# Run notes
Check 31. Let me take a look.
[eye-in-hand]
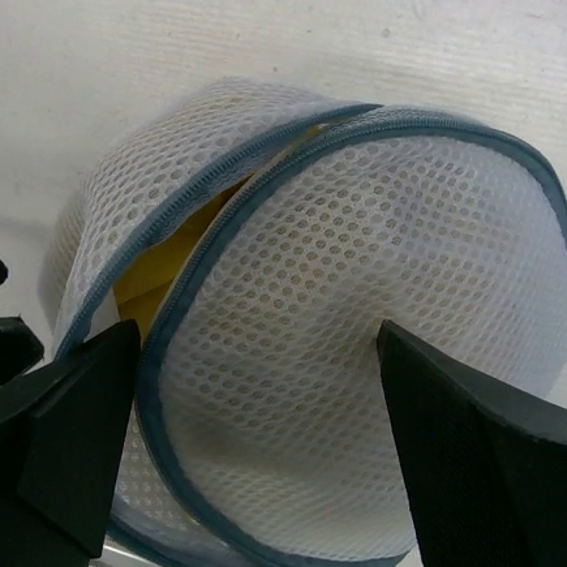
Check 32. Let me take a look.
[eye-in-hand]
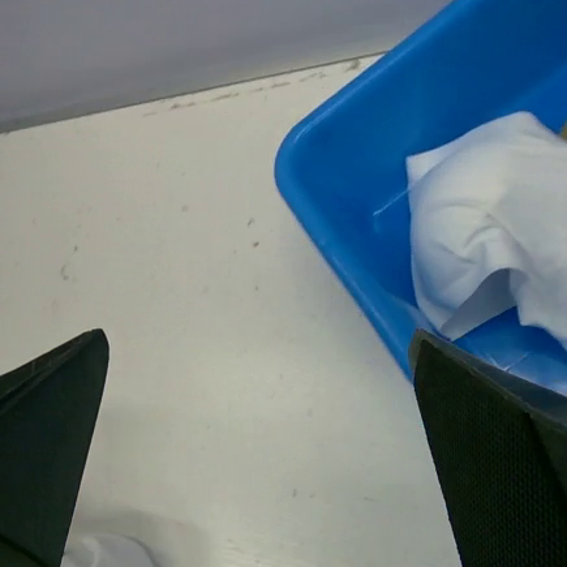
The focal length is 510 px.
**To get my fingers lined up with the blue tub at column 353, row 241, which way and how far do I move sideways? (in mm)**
Right 68 mm

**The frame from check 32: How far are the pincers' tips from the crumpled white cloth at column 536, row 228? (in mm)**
234 mm

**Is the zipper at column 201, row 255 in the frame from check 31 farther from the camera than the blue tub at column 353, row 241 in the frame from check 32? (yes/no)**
No

